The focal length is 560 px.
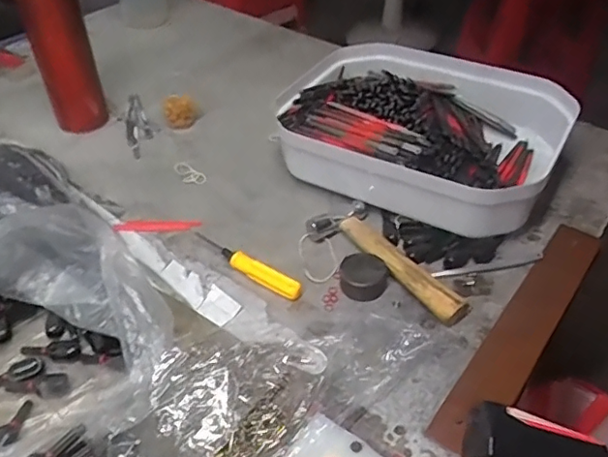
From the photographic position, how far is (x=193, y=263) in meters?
0.504

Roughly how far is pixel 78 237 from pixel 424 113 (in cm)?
35.5

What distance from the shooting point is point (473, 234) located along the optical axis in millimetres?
494

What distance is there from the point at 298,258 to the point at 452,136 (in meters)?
0.207

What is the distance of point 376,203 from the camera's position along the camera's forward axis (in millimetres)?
533

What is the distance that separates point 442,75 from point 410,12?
1.982m

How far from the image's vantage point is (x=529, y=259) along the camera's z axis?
19.32 inches

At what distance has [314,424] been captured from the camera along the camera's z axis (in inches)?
14.69

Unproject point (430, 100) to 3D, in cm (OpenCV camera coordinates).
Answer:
(14.1, -14.3, 62.3)

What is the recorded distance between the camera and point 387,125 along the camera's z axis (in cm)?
55.8

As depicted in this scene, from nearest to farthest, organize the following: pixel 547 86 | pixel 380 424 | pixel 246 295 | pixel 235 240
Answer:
pixel 380 424 → pixel 246 295 → pixel 235 240 → pixel 547 86

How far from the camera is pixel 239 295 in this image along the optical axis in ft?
1.545

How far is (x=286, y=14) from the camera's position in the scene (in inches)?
97.83

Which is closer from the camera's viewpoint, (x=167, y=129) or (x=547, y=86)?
(x=547, y=86)

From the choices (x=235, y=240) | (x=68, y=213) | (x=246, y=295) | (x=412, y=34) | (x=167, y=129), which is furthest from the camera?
(x=412, y=34)

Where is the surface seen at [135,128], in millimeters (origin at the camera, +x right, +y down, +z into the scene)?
(-199, -118, 666)

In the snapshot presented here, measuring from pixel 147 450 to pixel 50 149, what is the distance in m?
0.416

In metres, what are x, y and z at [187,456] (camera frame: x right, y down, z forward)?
(-0.074, 0.145, 0.361)

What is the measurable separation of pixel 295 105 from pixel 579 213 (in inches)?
11.88

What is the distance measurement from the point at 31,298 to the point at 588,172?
53.8 centimetres

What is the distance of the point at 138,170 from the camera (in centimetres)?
60.6

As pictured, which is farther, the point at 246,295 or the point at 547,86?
the point at 547,86

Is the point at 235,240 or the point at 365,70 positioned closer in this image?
the point at 235,240
